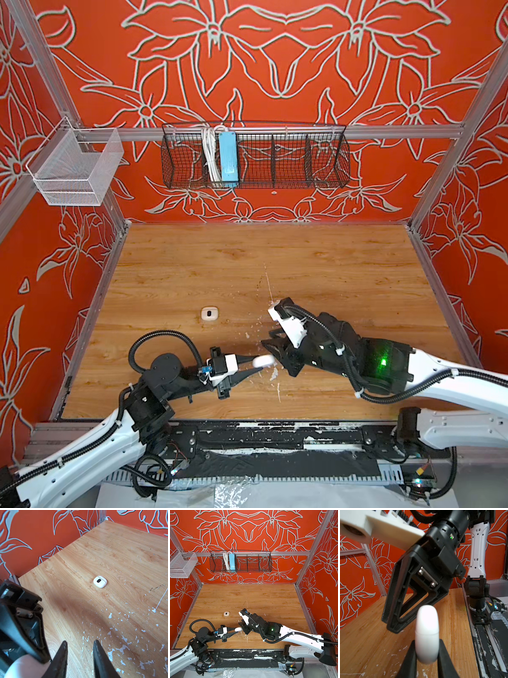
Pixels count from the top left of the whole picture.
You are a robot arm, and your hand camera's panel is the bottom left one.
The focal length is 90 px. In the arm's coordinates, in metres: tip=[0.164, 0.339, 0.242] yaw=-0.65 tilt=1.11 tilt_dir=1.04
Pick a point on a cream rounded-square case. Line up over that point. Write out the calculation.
Cream rounded-square case: at (100, 581)
Going straight down, the gripper lands at: (97, 657)
Gap right in the picture ~ 0.040 m
Gap up in the picture ~ 0.241 m
Picture right, in the arm's axes = (cos(yaw), sin(yaw)) = (cos(-0.65), sin(-0.65)) = (0.796, -0.605)
Picture up, in the arm's axes = (-sin(yaw), cos(yaw)) = (0.605, 0.796)
Move = gap right * picture right + gap up * picture up = 0.040 * (0.796, -0.605) + 0.241 * (0.605, 0.796) = (0.178, 0.168) m
Target = tip + move = (0.164, 0.339) + (0.178, 0.168) = (0.342, 0.507) m
Distance to move = sqrt(0.178**2 + 0.168**2) = 0.245 m
Lined up before the move (within 0.02 m)? 0.245 >= 0.02, so no
